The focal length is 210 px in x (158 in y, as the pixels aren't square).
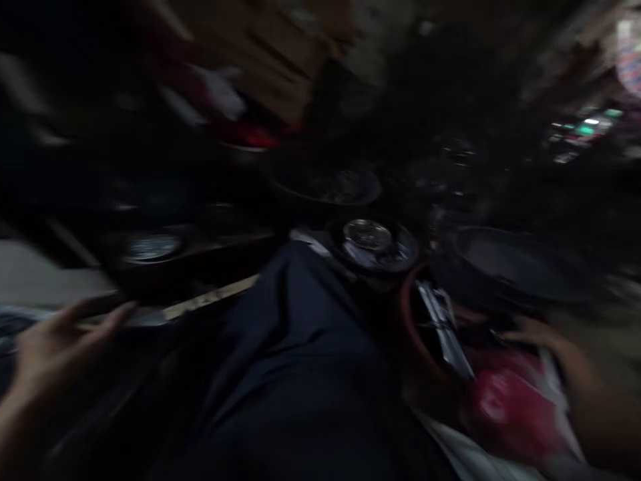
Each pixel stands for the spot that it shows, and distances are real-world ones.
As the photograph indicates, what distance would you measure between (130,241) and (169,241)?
10.3cm

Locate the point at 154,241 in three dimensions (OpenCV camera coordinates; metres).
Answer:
(-0.568, 0.005, 0.812)

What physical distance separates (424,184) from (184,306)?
1.318 metres

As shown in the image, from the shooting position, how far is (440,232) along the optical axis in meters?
0.985

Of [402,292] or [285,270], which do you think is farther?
[402,292]

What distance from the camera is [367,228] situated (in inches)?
33.02

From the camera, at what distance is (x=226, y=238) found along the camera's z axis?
0.895 metres

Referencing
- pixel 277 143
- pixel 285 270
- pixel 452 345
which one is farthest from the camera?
pixel 277 143

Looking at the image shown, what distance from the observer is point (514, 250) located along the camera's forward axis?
0.814 m

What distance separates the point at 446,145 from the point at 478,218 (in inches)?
25.23

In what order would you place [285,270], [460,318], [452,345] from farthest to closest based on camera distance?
1. [460,318]
2. [452,345]
3. [285,270]

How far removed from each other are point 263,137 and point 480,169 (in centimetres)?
115.8

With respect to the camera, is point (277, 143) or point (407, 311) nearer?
point (407, 311)

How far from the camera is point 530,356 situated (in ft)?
1.507

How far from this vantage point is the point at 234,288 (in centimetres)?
87.4

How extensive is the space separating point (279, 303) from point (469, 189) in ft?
3.973

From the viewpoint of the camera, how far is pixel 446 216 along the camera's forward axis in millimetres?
1021

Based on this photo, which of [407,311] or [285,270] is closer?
[285,270]

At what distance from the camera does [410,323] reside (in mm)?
593

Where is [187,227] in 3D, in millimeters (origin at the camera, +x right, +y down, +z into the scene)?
(-477, -63, 836)

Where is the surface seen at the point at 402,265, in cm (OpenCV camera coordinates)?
(32.8, 13.0, 79.7)

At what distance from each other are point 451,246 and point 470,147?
100.0cm

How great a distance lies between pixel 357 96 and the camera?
4.933 feet
